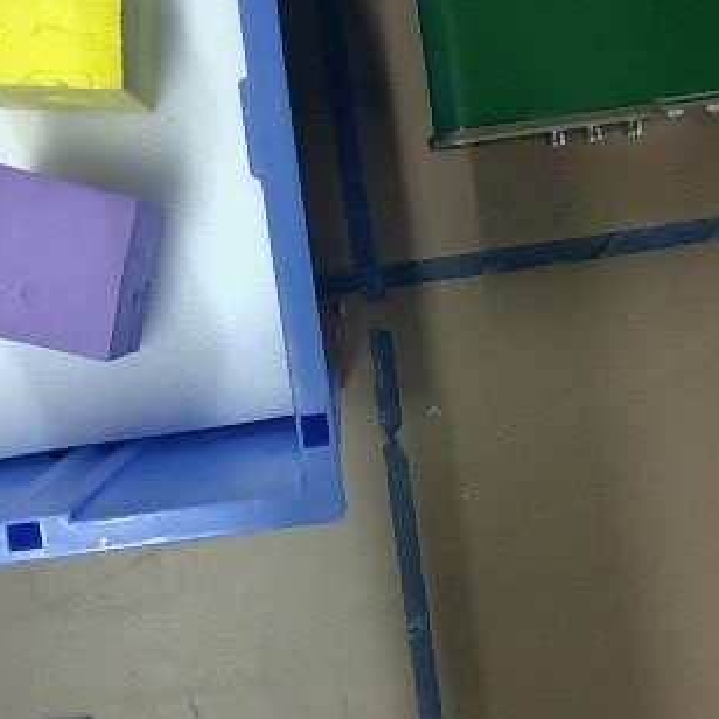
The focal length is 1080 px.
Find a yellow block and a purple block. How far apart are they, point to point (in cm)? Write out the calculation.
Yellow block: at (45, 8), depth ≈ 36.6 cm
Purple block: at (54, 262), depth ≈ 36.9 cm
Gap in the image plane ≈ 8.6 cm
Depth gap = 36.9 − 36.6 = 0.3 cm
Distance = √(gap in the image plane² + depth gap²) = √(8.6² + 0.3²) = 8.6 cm
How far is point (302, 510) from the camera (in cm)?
33.0
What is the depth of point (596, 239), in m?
0.457
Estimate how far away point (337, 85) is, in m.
0.453
